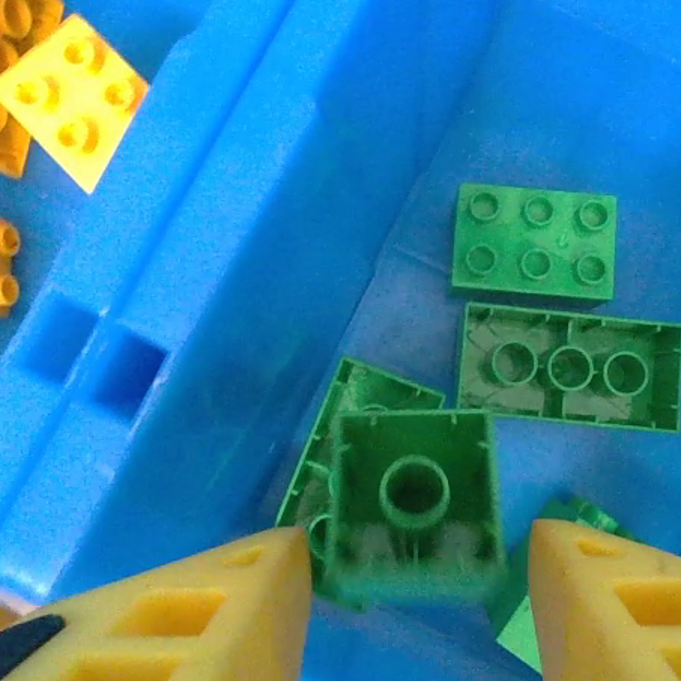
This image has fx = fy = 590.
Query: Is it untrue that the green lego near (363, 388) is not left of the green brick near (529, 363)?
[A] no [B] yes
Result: [B]
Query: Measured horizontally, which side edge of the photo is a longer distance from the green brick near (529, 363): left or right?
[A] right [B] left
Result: [B]
